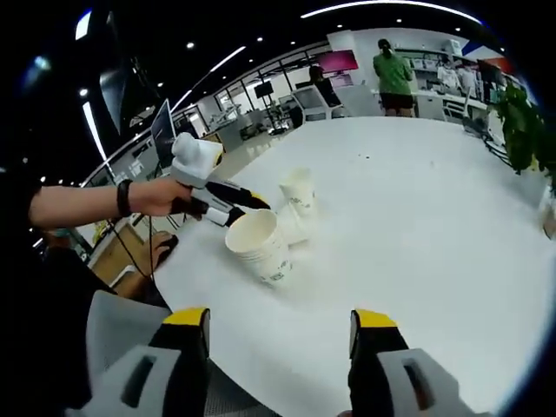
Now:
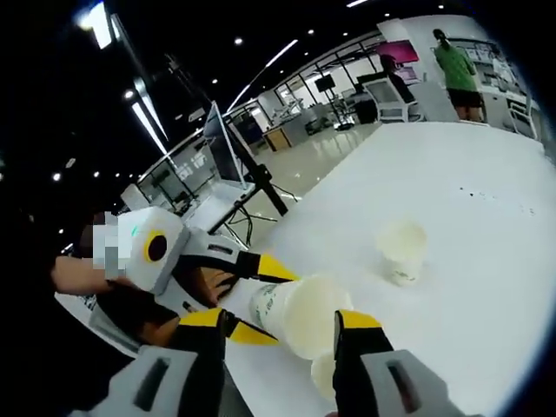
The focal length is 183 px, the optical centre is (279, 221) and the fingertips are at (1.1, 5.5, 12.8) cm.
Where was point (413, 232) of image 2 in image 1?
[300, 171]
